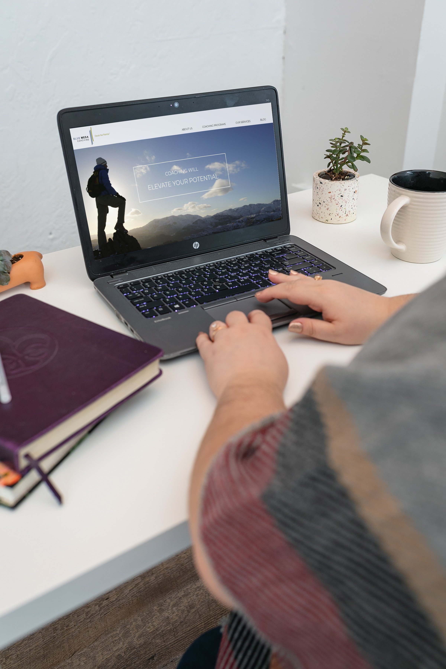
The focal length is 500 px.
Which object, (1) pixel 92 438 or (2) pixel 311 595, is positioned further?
(1) pixel 92 438

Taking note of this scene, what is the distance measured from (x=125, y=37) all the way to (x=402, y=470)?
2.21 m

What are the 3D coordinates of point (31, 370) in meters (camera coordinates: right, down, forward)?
(-0.20, 0.04, 0.54)

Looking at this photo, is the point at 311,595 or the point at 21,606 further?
the point at 21,606

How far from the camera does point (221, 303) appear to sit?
76cm

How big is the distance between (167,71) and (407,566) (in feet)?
7.60

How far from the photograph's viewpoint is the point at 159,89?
2.20 m

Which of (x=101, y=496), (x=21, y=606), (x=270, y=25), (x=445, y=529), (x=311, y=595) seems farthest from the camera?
(x=270, y=25)

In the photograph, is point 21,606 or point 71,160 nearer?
point 21,606

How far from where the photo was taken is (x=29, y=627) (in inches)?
16.2

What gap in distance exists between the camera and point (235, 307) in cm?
75

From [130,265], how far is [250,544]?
62 centimetres

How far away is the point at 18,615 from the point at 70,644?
0.85 meters

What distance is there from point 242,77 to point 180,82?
34 centimetres

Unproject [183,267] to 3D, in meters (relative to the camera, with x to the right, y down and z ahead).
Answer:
(-0.07, -0.12, 0.87)

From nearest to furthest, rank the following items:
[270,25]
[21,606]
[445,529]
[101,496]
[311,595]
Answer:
[445,529], [311,595], [21,606], [101,496], [270,25]

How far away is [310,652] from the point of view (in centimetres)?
32

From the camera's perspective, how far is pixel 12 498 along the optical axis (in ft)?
1.54

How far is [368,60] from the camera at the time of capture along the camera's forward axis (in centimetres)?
205

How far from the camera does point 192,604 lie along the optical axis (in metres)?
1.18

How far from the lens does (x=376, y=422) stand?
0.27 m

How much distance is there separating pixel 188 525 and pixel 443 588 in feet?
0.81

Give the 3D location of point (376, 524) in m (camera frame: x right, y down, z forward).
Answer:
(0.08, 0.10, 0.27)
